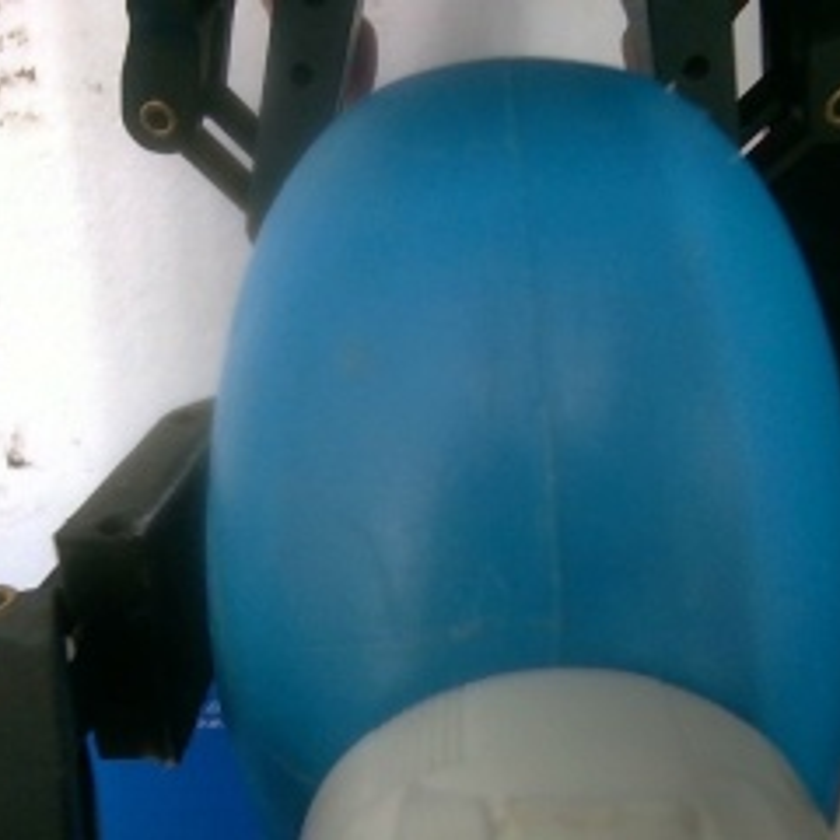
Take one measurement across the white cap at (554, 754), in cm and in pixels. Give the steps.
Actual span ≈ 3.3 cm
Endpoints: (348, 754), (778, 754)
Span in the image = 778 − 348 = 430 px
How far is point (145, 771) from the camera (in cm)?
24.1
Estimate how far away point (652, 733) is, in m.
0.056
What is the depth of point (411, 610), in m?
0.062
